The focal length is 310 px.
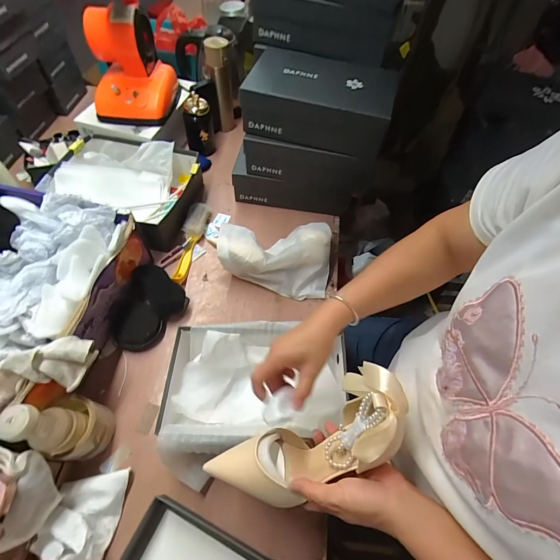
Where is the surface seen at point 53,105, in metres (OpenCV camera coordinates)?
(-0.669, -0.517, 0.925)

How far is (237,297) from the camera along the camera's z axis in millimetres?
696

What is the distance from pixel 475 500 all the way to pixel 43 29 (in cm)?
132.2

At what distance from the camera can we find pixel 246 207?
0.836 meters

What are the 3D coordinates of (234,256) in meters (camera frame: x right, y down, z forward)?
(-0.095, -0.048, 0.649)

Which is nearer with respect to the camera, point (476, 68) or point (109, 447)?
point (109, 447)

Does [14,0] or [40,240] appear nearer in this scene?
[40,240]

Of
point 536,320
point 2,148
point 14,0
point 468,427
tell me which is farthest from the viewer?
point 2,148

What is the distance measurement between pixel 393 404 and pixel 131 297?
528 mm

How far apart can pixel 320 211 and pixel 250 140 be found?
0.253 meters

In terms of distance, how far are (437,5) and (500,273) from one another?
87.1 cm

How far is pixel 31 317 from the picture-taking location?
0.503 metres

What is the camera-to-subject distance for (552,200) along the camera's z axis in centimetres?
22.9

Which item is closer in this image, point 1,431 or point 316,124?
point 1,431

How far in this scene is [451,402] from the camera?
29.9cm

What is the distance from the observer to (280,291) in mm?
695

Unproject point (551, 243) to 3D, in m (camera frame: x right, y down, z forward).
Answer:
(0.197, -0.026, 0.228)

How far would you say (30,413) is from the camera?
15.55 inches

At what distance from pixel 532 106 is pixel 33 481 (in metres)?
1.367

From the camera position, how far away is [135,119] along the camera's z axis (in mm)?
812

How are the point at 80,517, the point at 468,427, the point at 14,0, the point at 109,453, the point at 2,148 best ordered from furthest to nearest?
the point at 2,148 → the point at 14,0 → the point at 109,453 → the point at 80,517 → the point at 468,427

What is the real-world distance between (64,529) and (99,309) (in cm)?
31.9

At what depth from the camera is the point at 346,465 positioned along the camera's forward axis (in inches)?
14.01
